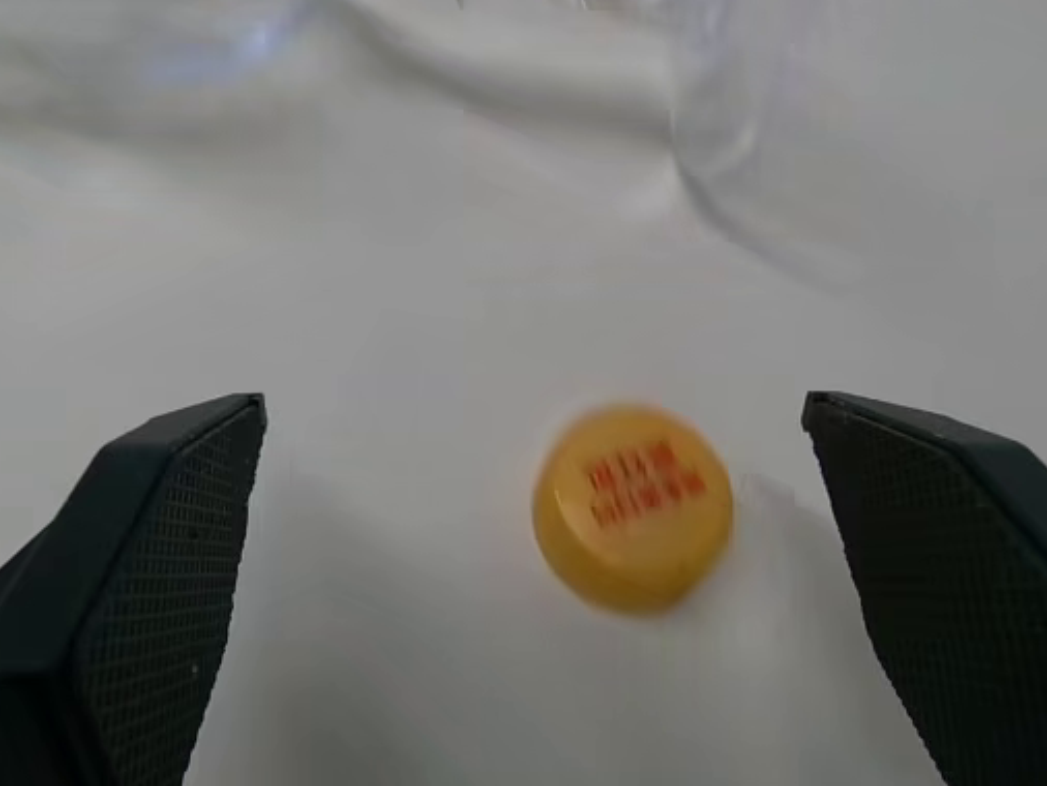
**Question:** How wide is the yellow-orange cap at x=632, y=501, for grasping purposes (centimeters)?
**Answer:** I'd estimate 2.6 centimeters.

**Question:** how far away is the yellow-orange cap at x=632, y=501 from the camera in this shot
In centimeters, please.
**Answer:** Looks like 11.1 centimeters.

